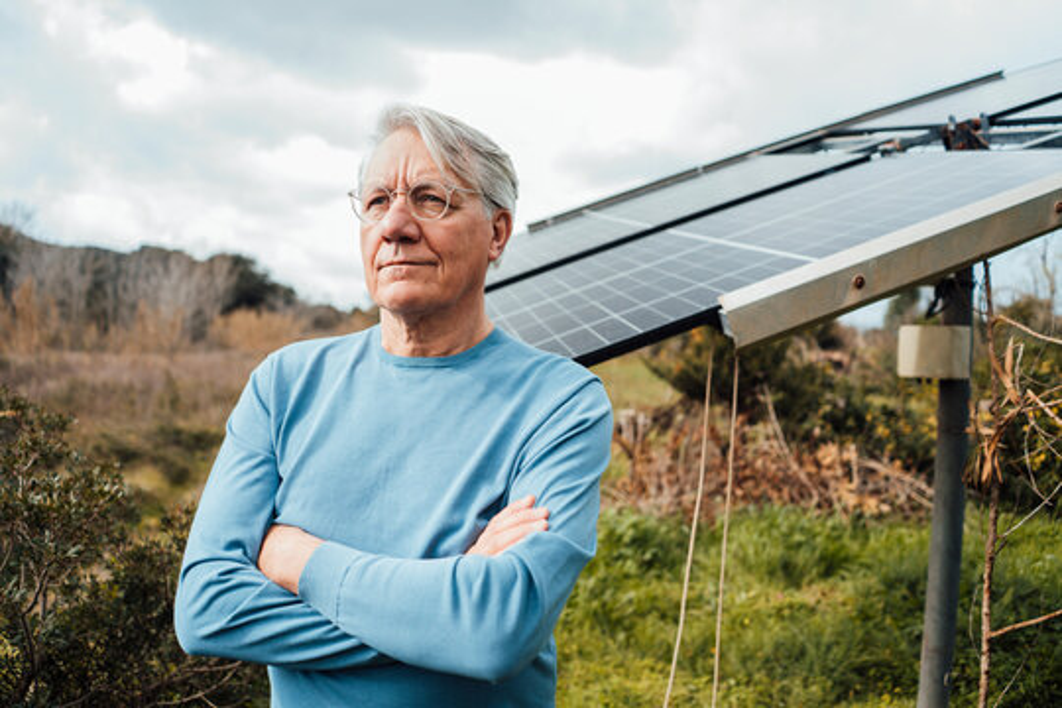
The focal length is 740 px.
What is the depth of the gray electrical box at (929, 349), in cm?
336.3
